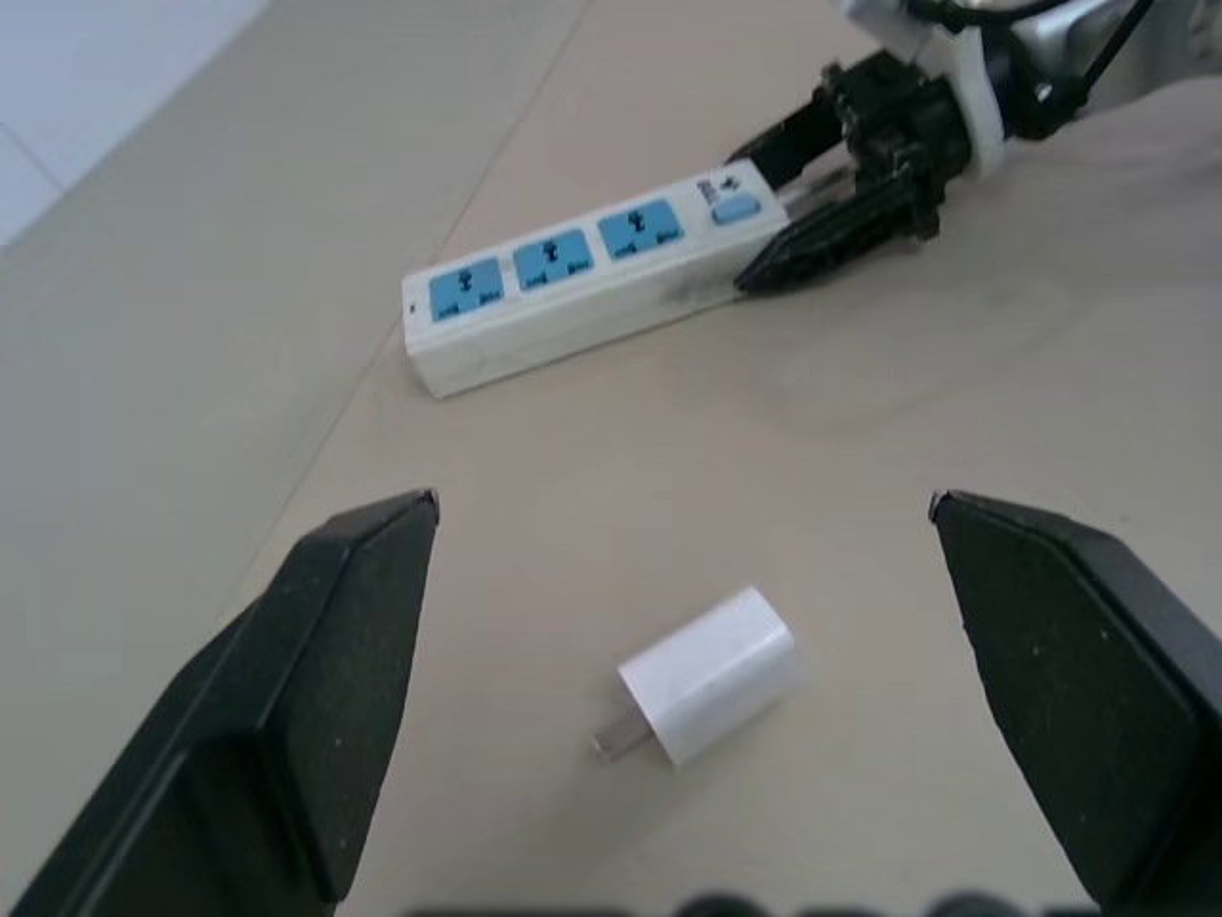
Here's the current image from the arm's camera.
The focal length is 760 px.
Suppose a depth-based mist overlay is applied to the picture. Which of the white charger or the blue switch would be hidden less by the mist?
[1] the blue switch
[2] the white charger
2

For a time-of-flight sensor at the lens, would the power strip or the white charger return its echo later? Select the white charger or the power strip.
[1] the power strip
[2] the white charger
1

Pushing a blind up over this picture from the bottom, which disappears first: the white charger or the power strip?
[1] the white charger
[2] the power strip
1

